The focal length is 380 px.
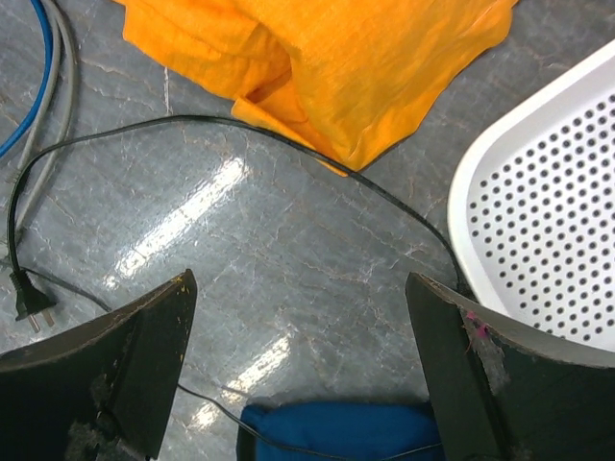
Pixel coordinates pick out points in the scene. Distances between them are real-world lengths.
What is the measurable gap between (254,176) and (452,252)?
18.6cm

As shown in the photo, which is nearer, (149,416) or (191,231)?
(149,416)

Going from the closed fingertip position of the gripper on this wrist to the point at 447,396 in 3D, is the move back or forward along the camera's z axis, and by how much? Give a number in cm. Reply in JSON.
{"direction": "back", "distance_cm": 3.9}

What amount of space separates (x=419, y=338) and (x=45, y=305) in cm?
34.7

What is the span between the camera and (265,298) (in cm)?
33.8

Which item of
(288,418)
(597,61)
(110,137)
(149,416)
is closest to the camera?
(149,416)

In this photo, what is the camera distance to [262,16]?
230 mm

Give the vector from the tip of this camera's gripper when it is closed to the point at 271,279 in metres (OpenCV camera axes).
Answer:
(-0.029, 0.023, 0.188)

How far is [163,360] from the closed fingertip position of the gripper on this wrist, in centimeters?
5.7

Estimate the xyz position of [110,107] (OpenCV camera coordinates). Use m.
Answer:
(-0.179, -0.115, 0.343)

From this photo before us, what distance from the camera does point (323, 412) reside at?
32.2 cm

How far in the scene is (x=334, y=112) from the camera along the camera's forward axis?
0.27 metres

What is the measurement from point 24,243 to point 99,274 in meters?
0.08

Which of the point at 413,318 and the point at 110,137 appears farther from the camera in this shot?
the point at 110,137

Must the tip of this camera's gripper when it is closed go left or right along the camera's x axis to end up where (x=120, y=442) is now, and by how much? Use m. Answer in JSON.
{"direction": "left", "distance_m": 0.042}

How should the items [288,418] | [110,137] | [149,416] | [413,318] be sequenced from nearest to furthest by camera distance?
[149,416] → [413,318] → [288,418] → [110,137]

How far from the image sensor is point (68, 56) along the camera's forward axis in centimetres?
34.1

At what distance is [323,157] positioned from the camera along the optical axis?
0.31 m

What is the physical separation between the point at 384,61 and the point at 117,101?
0.24 meters

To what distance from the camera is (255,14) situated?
232 mm

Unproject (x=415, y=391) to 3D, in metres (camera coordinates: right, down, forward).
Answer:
(0.098, 0.142, 0.332)

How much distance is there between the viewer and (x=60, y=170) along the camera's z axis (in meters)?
0.34

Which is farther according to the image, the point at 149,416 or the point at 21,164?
the point at 21,164

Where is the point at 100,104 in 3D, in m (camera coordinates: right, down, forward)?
(-0.189, -0.117, 0.343)

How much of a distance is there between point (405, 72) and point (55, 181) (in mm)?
323

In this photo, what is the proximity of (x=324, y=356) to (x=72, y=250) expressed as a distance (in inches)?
9.89

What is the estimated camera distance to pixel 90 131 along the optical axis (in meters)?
0.34
